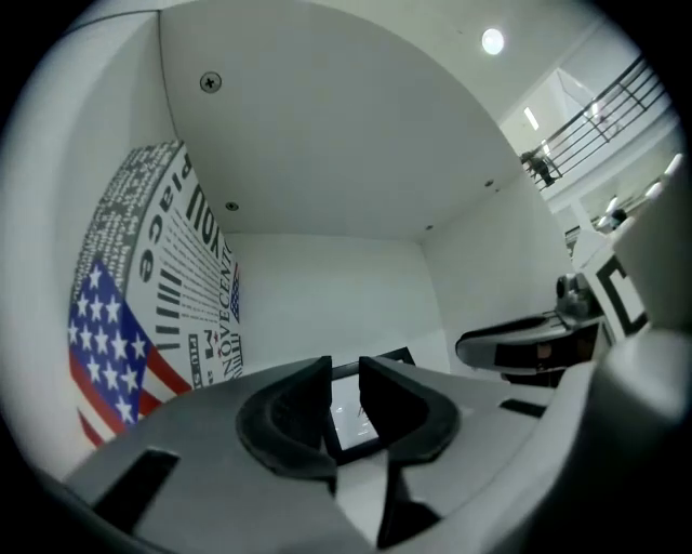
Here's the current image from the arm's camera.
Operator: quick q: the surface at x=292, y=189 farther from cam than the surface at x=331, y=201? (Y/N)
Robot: N
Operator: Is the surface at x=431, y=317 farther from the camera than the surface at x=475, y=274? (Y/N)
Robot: Y
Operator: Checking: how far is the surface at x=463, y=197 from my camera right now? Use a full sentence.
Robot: The camera is separated from the surface at x=463, y=197 by 20.3cm.
